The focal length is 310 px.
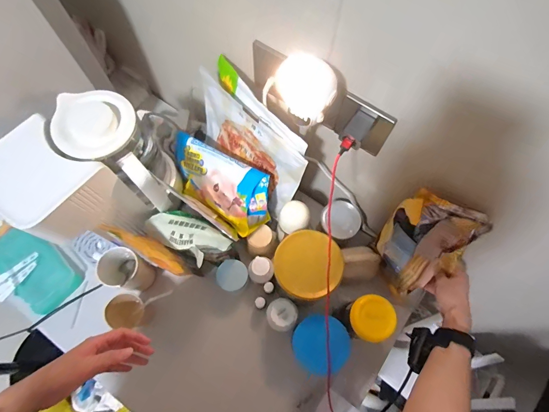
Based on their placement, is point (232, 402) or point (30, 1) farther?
point (232, 402)

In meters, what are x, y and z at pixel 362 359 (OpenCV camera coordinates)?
(0.184, 0.320, 0.637)

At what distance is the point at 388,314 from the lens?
1.618ft

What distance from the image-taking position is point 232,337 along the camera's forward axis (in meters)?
0.694

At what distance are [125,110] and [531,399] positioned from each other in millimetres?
967

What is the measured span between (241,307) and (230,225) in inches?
7.45

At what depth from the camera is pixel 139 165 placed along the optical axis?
1.777 ft

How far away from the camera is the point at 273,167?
24.38 inches

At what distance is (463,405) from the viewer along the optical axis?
1.196 feet

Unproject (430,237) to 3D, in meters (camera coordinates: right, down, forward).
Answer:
(0.284, 0.057, 0.562)

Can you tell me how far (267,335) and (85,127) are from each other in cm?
51.6

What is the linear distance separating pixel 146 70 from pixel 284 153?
57.4 centimetres

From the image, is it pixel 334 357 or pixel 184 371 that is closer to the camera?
pixel 334 357

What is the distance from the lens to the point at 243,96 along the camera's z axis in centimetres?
56.9

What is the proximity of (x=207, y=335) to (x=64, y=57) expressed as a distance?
2.042ft

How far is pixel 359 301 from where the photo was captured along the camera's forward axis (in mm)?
509

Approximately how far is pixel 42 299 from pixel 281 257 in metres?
0.522

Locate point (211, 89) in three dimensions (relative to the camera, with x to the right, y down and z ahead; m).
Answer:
(-0.116, -0.215, 0.600)

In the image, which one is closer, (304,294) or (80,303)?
(304,294)

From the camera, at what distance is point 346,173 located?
0.633 metres

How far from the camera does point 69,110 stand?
527 mm
